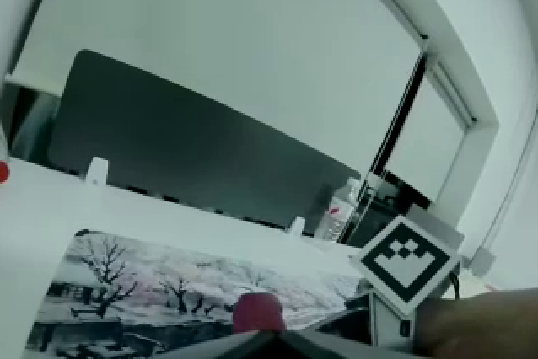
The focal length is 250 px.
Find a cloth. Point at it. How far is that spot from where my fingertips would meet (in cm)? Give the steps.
Where the fingertips would meet: at (296, 327), depth ~ 11.0 cm
Cloth: at (258, 312), depth ~ 24.1 cm
Forward = object depth - fingertip depth = 24.1 - 11.0 = 13.1 cm
Right of the fingertips ~ -2.8 cm
Down from the fingertips ~ 4.7 cm
Total distance = sqrt(forward**2 + right**2 + down**2) = sqrt(13.1**2 + (-2.8)**2 + 4.7**2) = 14.2 cm
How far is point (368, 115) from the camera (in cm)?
97.1
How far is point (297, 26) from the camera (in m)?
0.696
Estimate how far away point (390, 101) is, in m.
1.003
